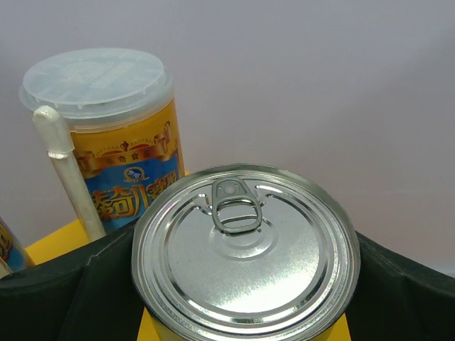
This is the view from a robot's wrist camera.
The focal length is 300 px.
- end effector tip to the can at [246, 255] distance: 4.4 centimeters
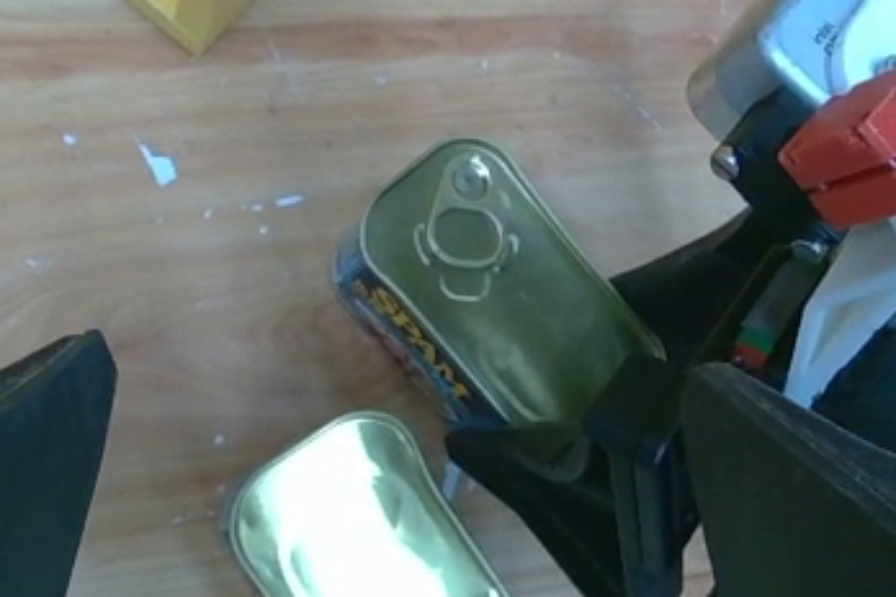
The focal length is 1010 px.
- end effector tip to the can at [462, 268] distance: 13.8 centimeters
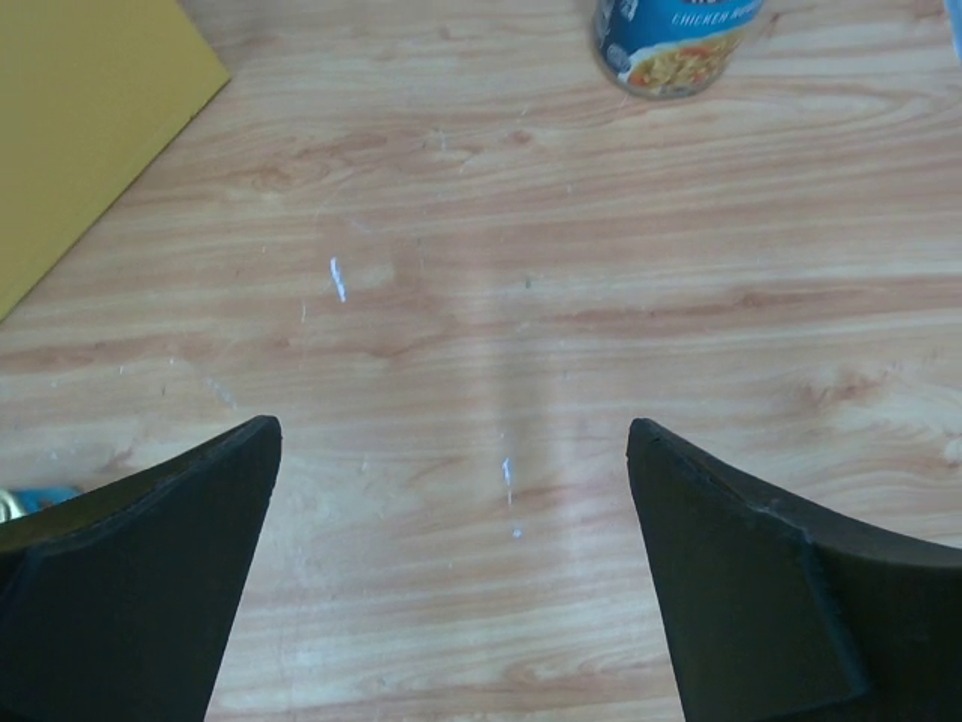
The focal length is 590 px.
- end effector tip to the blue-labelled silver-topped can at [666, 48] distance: 25.6 centimeters
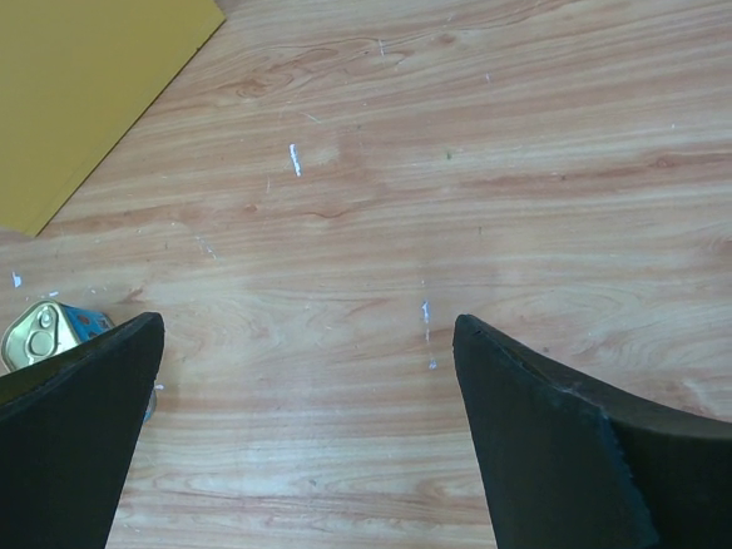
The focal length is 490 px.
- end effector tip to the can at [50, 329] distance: 24.4 centimeters
